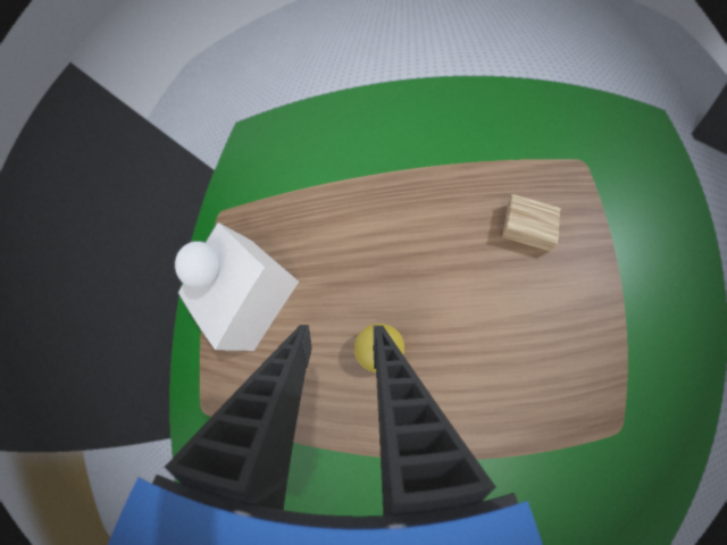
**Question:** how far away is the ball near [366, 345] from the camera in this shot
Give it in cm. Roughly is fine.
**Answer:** 19 centimeters

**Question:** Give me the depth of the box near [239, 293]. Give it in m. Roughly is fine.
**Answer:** 0.22 meters

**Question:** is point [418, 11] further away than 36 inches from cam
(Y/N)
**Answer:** Y

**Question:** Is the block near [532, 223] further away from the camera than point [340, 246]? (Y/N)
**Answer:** N

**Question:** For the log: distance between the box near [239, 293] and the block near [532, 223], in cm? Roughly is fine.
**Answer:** 26 centimeters

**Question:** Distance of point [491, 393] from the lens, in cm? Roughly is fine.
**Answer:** 19 centimeters

